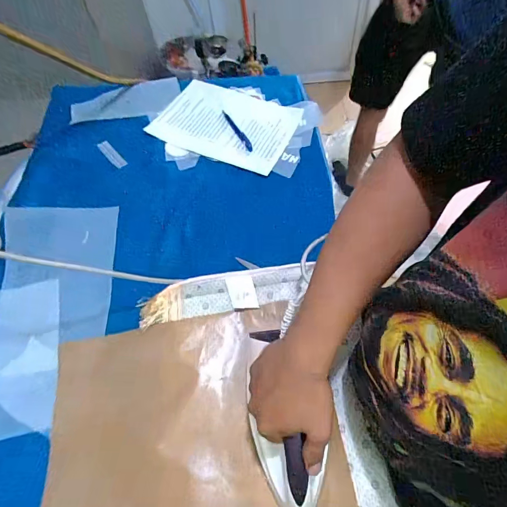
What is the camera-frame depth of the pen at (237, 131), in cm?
76.9
